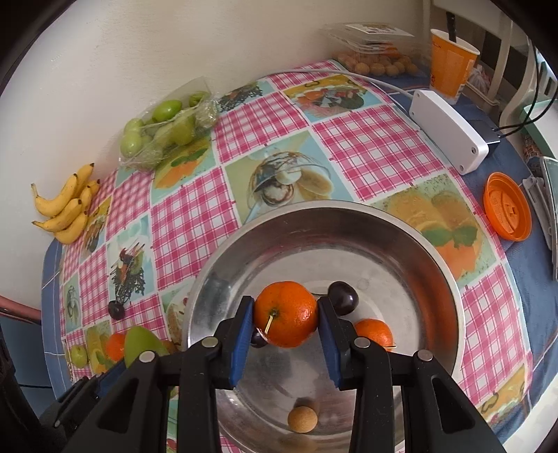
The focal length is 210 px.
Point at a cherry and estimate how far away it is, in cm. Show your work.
Location: (344, 297)
Endpoints: (334, 281), (351, 312)
Size in the image = √((351 − 334)² + (312 − 281)²) = 35 px
Real size ≈ 2.8 cm
Depth = focal length × real size ÷ size in the image = 210 × 2.8 ÷ 35 = 16.8 cm
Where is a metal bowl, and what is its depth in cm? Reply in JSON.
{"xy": [450, 278], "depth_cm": 12.6}
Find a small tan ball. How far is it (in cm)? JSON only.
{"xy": [302, 419], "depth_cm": 13.2}
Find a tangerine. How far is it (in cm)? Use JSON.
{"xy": [285, 313], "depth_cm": 10.8}
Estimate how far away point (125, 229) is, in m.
0.270
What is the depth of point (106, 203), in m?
0.323
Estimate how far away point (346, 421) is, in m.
0.137
